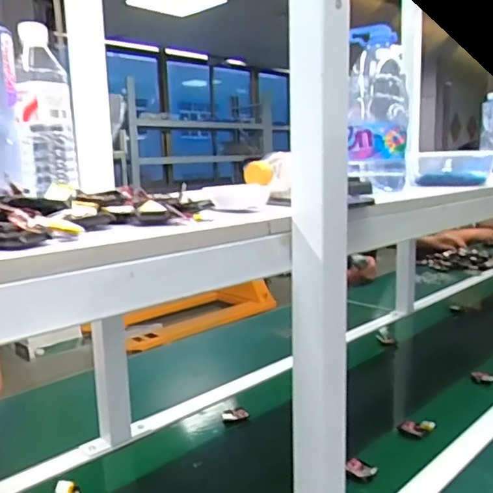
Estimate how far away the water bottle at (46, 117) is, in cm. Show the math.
Edges: (26, 21), (43, 193)
Real span: about 21.6 cm
Apparent span = sqrt((43 - 26)^2 + (193 - 21)^2) = 173 px
Focal length: about 510 px
Depth = focal length * real span / apparent span = 510 * 21.6 / 173 = 63.7 cm
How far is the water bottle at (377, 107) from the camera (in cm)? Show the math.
Edges: (380, 23), (376, 187)
Real span: about 25.4 cm
Apparent span = sqrt((380 - 376)^2 + (187 - 23)^2) = 164 px
Depth = focal length * real span / apparent span = 510 * 25.4 / 164 = 79.0 cm
